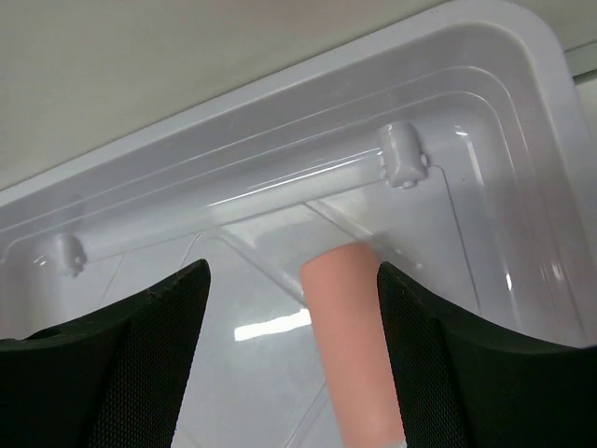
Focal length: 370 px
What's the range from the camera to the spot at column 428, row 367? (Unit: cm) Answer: 8.6 cm
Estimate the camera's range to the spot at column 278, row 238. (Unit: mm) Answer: 348 mm
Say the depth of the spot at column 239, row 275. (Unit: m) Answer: 0.360 m
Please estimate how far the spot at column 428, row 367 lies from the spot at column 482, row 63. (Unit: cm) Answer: 20.7 cm
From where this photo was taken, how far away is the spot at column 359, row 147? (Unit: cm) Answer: 32.3 cm
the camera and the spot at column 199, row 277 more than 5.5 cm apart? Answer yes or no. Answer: yes
